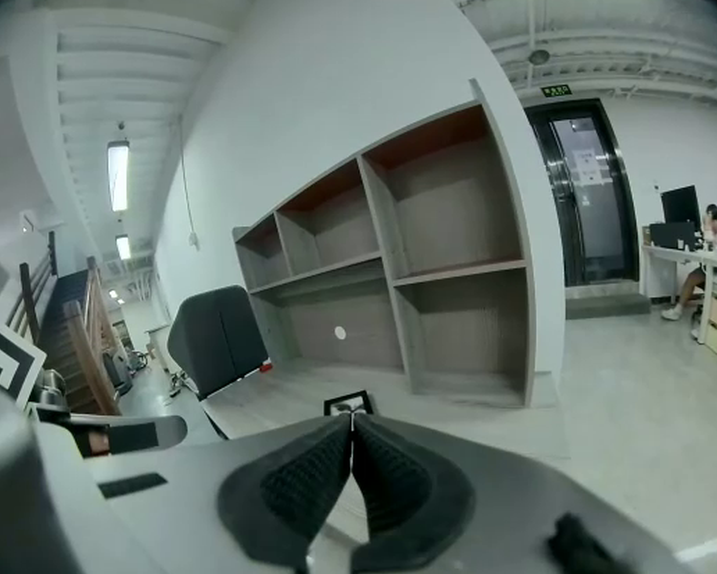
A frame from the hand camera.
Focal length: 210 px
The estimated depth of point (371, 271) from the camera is 58.2 cm.
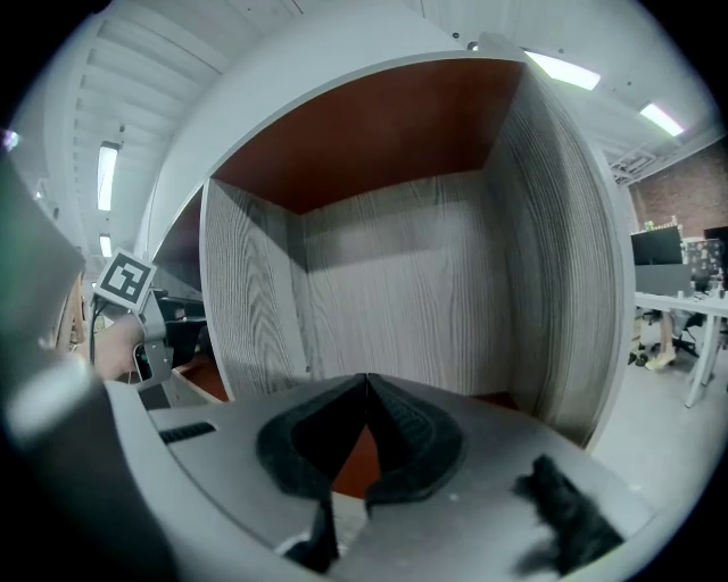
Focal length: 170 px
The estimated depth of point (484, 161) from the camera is 13.5 cm.
